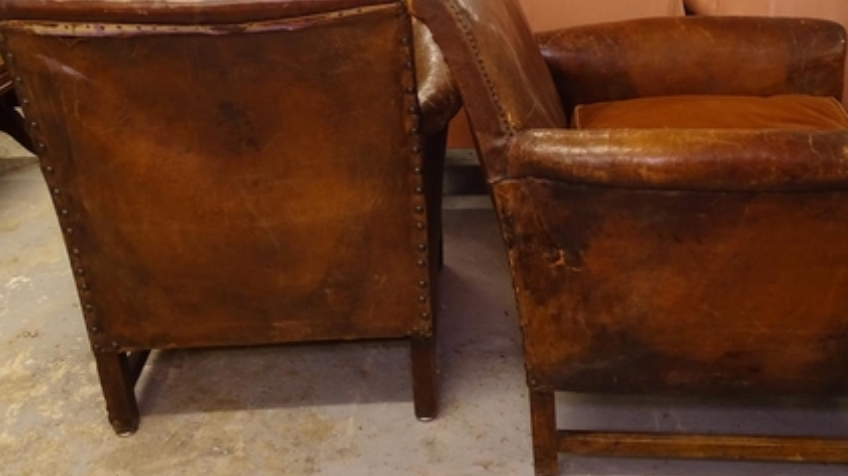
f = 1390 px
[request] Distance of the leather armchair arm at (746, 157) relative to the tan leather cushion at (714, 113)? Answer in a sentence.
[reply] The tan leather cushion at (714, 113) and the leather armchair arm at (746, 157) are 1.5 ft apart.
[request] Tell me: the leather armchair arm at (746, 157) or the tan leather cushion at (714, 113), which is nearer the camera? Answer in a sentence.
[reply] Looking at the leather armchair arm at (746, 157) and the tan leather cushion at (714, 113), what sits nearer the lens is the leather armchair arm.
